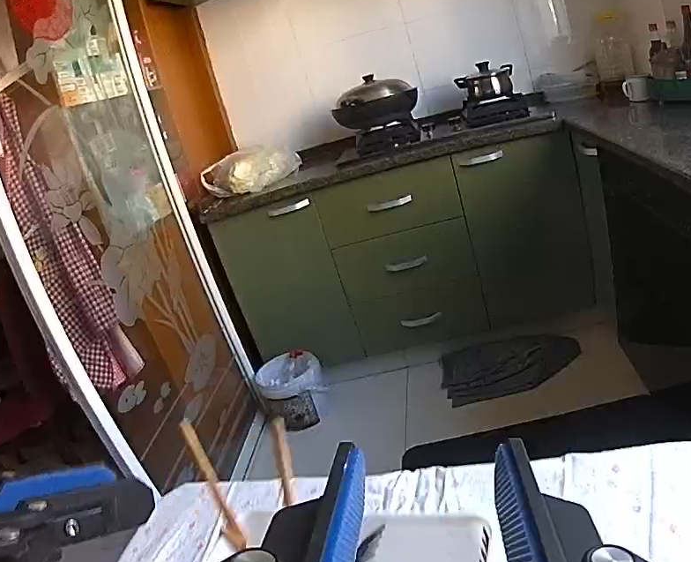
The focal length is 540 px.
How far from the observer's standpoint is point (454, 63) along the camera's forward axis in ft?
6.87

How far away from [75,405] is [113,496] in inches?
65.75

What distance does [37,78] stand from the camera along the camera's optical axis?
1162 mm

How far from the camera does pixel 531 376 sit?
1740mm

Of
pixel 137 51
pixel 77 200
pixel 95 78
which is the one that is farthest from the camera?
pixel 137 51

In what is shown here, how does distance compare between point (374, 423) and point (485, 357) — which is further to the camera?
point (485, 357)

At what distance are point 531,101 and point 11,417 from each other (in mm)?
2352

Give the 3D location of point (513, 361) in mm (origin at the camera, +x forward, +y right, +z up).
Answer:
(1852, 593, -282)

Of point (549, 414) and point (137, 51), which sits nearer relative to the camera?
point (549, 414)

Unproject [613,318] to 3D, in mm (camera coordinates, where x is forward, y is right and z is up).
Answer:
(1750, 941, -123)

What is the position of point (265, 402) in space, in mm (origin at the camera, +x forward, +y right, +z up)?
(2032, -311, -458)

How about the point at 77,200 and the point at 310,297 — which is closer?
the point at 77,200

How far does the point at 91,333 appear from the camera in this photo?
1.23 metres

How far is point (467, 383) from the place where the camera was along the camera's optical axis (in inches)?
72.15

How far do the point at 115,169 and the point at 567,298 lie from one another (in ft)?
5.17

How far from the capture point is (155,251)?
160.1 cm

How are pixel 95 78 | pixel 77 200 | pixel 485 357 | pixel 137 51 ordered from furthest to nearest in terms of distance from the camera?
pixel 485 357 → pixel 137 51 → pixel 95 78 → pixel 77 200

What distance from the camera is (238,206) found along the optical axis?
1849 mm

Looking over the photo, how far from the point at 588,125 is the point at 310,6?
4.210ft

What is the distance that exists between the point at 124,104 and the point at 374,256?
3.232ft

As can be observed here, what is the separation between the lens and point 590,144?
139.5cm

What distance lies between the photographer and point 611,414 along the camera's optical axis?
1.41 m

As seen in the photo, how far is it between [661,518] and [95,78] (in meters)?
1.68
